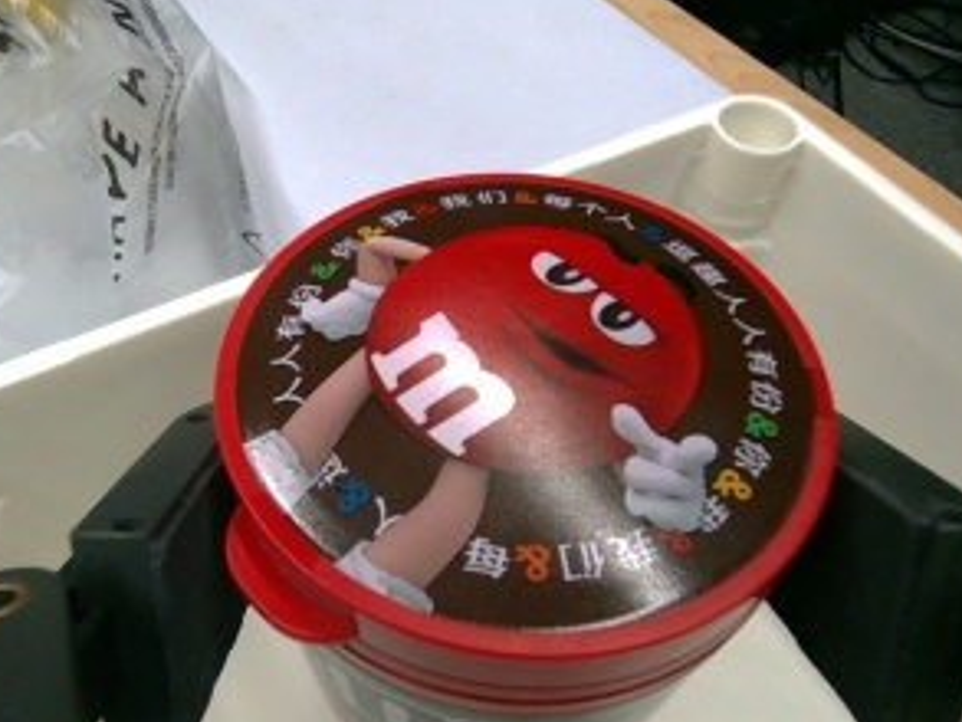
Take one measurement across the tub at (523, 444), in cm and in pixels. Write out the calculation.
Physical size ≈ 6.4 cm
Edges: (299, 240), (706, 659)
Size in pixels = sqrt((706 - 299)^2 + (659 - 240)^2) = 584 px
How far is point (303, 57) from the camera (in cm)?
29.8
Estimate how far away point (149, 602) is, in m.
0.07
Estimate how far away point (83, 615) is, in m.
0.07
